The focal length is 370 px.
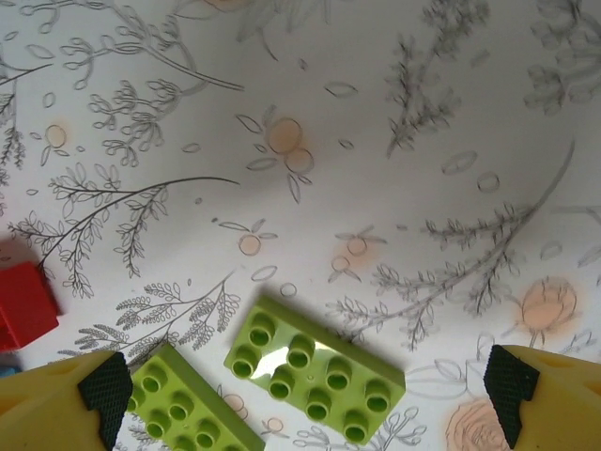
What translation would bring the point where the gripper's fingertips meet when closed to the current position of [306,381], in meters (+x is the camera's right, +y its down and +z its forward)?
(0.000, 0.024, 0.047)

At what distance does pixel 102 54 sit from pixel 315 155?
8.7cm

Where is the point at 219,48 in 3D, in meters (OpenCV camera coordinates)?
(-0.029, -0.060, 0.124)

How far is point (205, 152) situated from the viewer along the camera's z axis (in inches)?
5.27

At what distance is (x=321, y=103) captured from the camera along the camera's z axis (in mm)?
122

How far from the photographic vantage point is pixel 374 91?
0.12m

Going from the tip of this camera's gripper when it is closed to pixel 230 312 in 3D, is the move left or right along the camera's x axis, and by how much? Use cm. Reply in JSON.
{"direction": "left", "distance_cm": 3.1}

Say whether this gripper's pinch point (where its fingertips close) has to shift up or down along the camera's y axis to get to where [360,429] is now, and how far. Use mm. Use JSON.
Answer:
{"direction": "down", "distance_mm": 42}

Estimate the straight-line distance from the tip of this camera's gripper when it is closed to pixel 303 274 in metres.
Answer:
0.05

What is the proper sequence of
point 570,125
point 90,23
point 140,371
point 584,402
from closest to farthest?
1. point 584,402
2. point 570,125
3. point 90,23
4. point 140,371

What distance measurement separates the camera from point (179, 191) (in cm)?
14.0

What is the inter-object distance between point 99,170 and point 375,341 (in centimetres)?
12.7

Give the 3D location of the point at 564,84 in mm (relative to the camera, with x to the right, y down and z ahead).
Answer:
(77, -42, 107)

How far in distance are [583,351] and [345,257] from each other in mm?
87

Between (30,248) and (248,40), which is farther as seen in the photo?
(30,248)

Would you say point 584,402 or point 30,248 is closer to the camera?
point 584,402

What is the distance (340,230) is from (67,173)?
113 mm

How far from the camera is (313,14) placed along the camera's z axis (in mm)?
116

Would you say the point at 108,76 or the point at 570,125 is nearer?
the point at 570,125

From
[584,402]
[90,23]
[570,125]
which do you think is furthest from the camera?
[90,23]

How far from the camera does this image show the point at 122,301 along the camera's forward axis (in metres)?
0.16

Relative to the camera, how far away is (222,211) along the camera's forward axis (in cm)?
13.8

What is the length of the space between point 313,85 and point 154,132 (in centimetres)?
6.2

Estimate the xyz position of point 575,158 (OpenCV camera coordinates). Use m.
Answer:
(0.083, -0.020, 0.111)

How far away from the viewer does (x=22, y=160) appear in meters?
0.15

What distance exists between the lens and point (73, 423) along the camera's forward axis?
0.07 m
